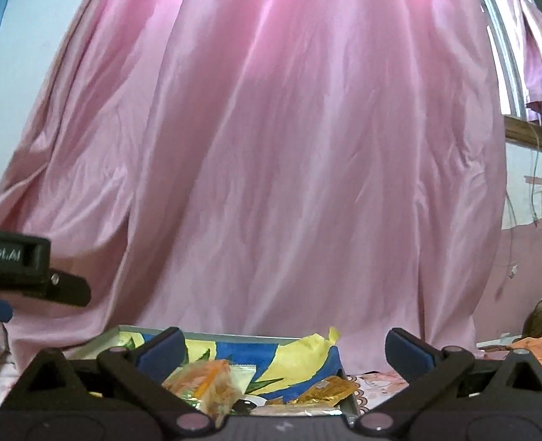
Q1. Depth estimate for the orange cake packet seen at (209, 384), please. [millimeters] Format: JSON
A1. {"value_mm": 256}

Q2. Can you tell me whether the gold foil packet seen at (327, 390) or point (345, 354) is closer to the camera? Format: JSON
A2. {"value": "gold foil packet seen at (327, 390)"}

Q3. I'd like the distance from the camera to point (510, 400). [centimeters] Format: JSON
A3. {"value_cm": 4.6}

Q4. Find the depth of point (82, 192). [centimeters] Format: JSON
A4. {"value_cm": 49.9}

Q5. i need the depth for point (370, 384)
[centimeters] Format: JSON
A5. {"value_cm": 35.1}

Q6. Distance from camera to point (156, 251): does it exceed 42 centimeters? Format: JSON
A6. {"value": true}

